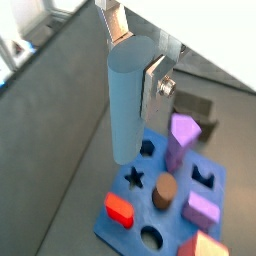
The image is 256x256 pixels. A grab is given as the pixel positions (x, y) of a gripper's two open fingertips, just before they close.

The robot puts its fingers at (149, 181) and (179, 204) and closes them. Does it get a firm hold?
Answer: Yes

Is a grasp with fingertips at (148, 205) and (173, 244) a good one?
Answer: No

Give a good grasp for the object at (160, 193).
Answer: [[150, 183], [177, 204]]

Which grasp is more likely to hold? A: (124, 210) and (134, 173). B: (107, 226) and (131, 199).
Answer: B

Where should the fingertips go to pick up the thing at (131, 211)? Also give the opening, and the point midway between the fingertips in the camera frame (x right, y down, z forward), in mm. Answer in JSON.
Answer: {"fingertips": [[115, 226], [125, 199]], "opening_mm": 43, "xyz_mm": [-9, 122, 305]}

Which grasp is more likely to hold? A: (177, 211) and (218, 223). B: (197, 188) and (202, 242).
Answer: A

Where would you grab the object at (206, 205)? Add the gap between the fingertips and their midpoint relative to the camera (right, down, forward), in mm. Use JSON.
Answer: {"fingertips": [[194, 231], [201, 195]], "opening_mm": 58, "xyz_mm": [143, 123, 304]}

